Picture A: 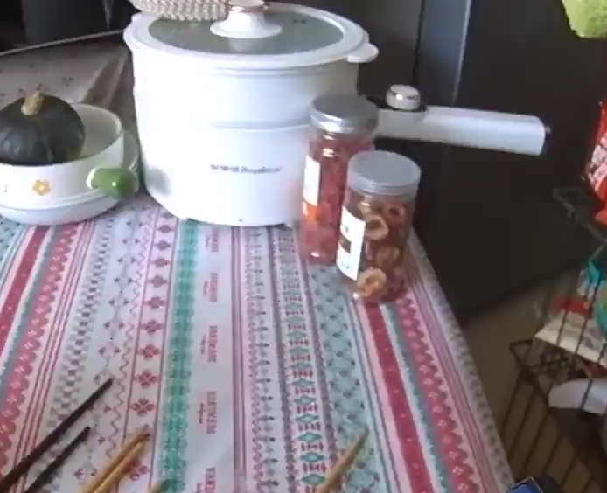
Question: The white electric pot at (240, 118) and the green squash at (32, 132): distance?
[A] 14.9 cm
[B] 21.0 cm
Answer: [B] 21.0 cm

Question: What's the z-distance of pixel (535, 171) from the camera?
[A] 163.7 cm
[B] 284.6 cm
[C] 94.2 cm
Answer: [C] 94.2 cm

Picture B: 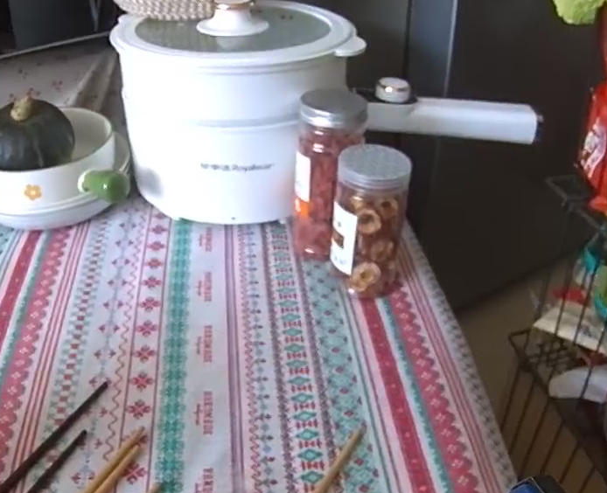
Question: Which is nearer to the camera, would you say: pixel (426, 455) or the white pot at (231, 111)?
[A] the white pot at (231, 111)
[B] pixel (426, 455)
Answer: [B] pixel (426, 455)

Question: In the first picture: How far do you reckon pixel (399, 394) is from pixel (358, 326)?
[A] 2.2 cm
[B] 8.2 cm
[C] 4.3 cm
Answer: [B] 8.2 cm

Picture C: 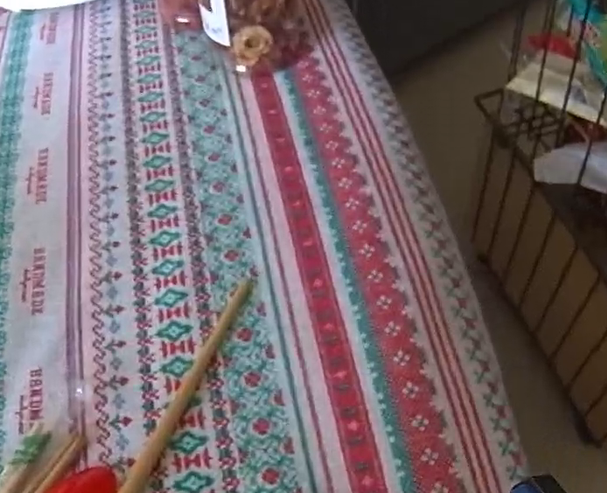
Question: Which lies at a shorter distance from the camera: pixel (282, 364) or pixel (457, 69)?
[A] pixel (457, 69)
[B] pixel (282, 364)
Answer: [B] pixel (282, 364)

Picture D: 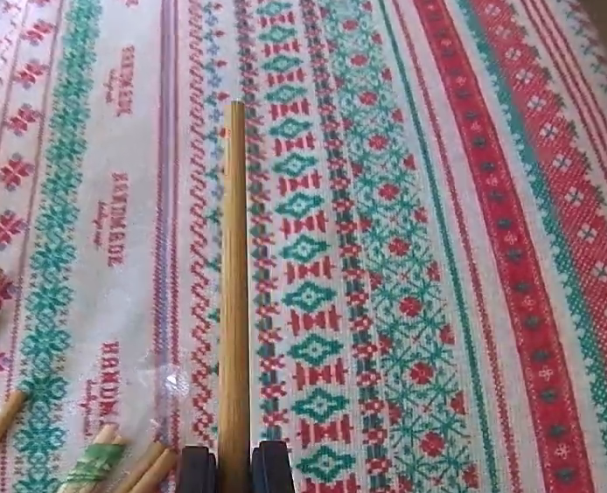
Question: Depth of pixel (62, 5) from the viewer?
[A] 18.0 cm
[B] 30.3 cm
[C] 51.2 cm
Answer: [B] 30.3 cm

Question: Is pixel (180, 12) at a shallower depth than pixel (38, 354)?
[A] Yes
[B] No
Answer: [B] No

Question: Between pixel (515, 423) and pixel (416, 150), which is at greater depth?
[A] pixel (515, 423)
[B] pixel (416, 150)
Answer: [B] pixel (416, 150)

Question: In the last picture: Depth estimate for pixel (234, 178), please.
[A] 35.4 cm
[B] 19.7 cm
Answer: [B] 19.7 cm

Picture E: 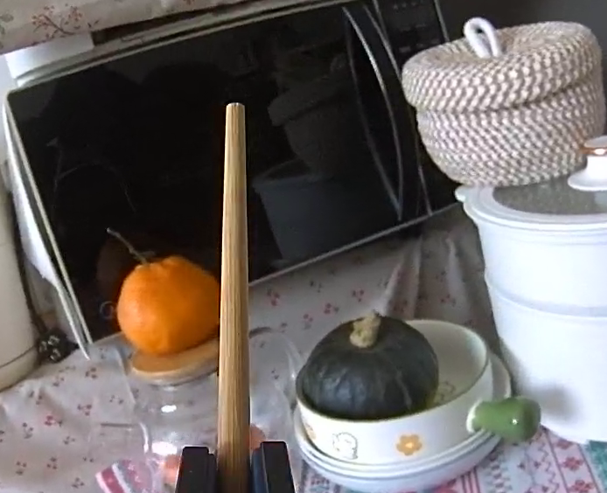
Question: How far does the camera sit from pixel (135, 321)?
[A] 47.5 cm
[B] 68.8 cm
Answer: [A] 47.5 cm

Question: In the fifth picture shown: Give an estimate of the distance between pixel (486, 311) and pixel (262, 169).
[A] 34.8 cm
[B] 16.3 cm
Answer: [A] 34.8 cm

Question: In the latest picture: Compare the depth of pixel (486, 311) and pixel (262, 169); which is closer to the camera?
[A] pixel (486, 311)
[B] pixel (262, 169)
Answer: [B] pixel (262, 169)

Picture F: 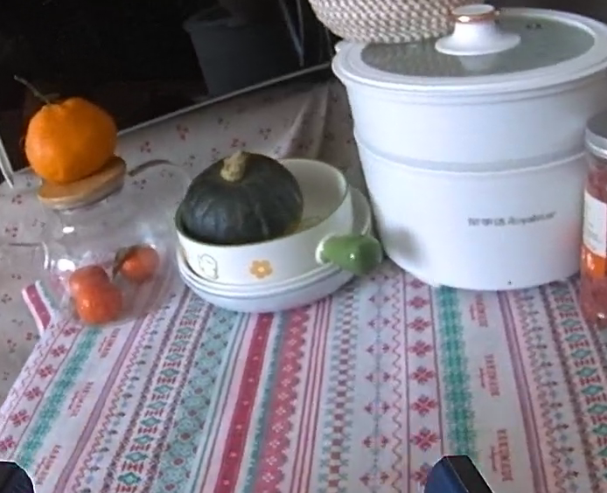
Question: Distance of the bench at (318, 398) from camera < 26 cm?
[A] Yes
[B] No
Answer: [B] No

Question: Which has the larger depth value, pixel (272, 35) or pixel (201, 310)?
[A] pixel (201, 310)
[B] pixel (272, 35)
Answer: [B] pixel (272, 35)

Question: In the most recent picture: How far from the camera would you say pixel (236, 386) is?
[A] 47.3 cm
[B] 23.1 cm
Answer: [A] 47.3 cm

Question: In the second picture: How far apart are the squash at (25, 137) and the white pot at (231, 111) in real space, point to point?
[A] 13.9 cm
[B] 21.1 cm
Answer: [B] 21.1 cm

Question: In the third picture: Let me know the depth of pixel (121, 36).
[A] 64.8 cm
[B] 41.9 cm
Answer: [B] 41.9 cm

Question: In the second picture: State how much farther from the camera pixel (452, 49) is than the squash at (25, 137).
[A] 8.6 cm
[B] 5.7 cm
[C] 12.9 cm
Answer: [C] 12.9 cm

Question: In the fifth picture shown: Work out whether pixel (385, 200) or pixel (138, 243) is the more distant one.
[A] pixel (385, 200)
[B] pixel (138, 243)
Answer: [A] pixel (385, 200)

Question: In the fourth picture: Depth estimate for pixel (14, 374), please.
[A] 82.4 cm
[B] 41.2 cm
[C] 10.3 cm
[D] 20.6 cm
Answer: [D] 20.6 cm

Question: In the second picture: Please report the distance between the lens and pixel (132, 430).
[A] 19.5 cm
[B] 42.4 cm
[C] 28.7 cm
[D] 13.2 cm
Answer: [B] 42.4 cm

